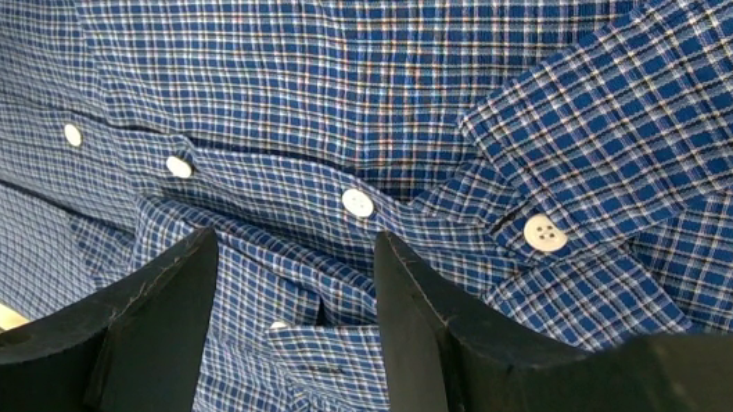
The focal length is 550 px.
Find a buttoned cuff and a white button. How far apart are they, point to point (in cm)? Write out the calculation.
Buttoned cuff: pixel (617, 132), depth ≈ 14.4 cm
White button: pixel (541, 233), depth ≈ 16.6 cm
Gap across the image ≈ 3.2 cm
Depth gap = 16.6 - 14.4 = 2.2 cm
Distance = √(gap across the image² + depth gap²) = √(3.2² + 2.2²) = 3.9 cm
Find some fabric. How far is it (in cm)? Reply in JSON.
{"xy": [485, 38], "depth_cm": 16.2}
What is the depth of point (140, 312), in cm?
8.9
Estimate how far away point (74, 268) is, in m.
0.339
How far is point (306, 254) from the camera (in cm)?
21.9
